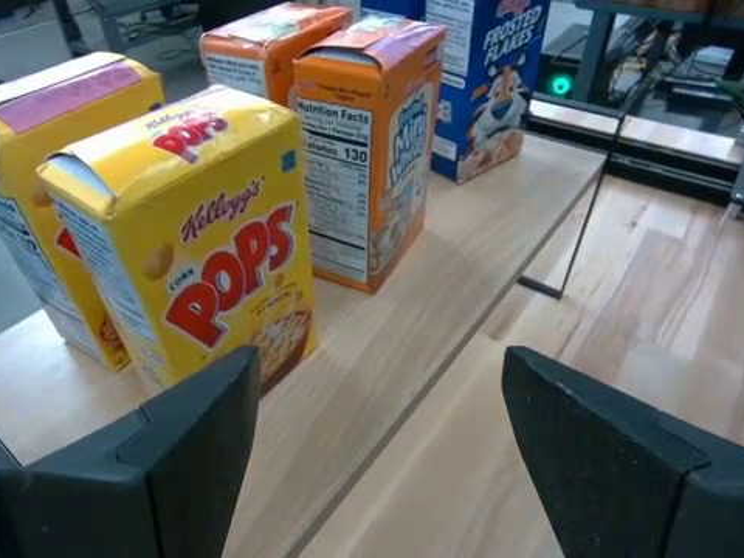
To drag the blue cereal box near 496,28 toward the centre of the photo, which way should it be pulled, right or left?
left
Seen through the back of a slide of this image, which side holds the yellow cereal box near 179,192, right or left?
right
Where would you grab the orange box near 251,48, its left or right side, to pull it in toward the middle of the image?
right
